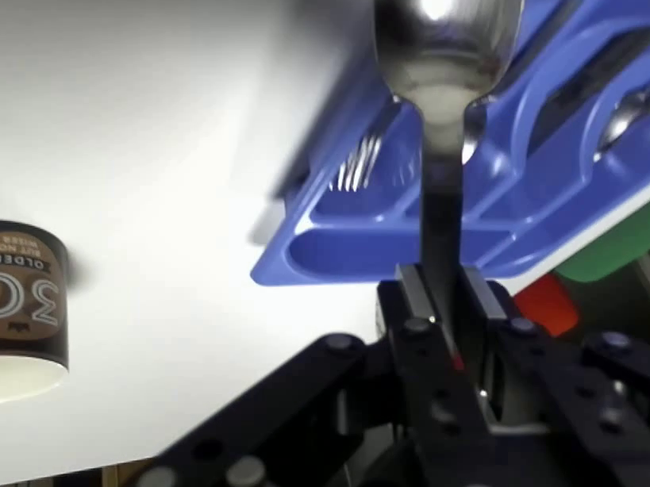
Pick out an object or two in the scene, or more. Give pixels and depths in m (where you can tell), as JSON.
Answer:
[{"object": "spoon", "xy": [443, 127], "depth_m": 0.153}, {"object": "fork", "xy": [370, 143]}]

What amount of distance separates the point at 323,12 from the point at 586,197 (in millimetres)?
292

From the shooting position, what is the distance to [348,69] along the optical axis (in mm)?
294

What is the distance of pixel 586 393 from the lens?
0.311 feet

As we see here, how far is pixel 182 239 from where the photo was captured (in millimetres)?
412

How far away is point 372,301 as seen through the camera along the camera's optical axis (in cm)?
62.9

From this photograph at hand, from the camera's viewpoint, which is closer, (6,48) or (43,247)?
(6,48)

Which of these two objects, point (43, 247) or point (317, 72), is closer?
point (317, 72)

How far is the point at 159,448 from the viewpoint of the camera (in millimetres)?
1086

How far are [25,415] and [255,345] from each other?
0.308 meters

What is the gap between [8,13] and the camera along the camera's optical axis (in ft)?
0.735

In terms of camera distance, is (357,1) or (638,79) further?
(638,79)

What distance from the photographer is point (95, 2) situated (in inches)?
8.99

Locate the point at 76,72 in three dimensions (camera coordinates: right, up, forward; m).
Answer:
(-0.117, 0.081, 0.257)

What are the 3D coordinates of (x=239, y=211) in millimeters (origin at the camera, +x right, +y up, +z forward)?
(-62, 24, 396)

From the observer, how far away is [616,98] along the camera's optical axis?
36.2 cm

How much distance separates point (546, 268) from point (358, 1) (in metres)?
0.484

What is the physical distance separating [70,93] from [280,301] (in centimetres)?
33.5
